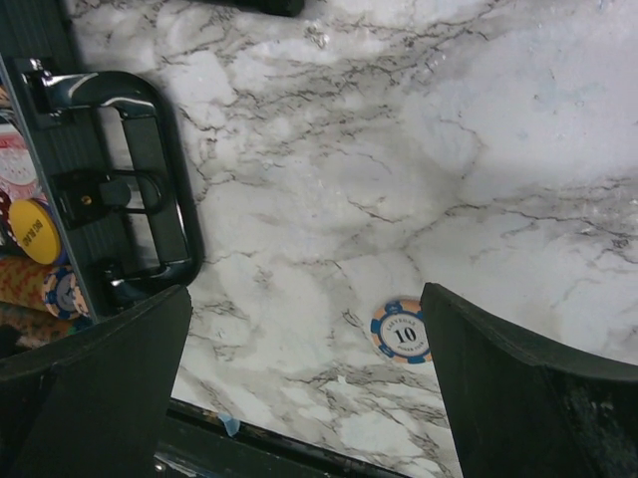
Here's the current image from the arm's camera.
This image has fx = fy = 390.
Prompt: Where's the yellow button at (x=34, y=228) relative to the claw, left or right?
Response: Left.

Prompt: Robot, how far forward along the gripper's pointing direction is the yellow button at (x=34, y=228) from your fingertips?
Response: About 99 millimetres.

